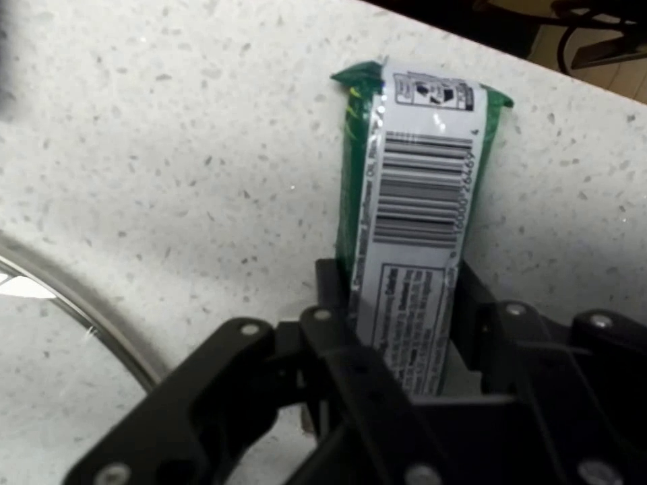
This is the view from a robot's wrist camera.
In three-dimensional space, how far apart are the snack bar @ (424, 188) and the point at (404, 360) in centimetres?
It's about 5.6 centimetres.

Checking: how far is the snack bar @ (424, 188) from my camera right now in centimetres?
The snack bar @ (424, 188) sits about 14.3 centimetres away.

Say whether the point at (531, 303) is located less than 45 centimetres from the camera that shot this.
yes

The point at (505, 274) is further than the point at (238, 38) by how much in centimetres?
Something like 3.0 centimetres.

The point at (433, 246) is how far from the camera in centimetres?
It's about 14.9 centimetres away.

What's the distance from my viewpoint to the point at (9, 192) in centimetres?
Somewhere near 15.7 centimetres.

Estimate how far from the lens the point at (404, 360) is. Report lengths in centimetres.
The depth is 16.0 centimetres.

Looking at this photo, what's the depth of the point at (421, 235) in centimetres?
Around 14.7 centimetres.

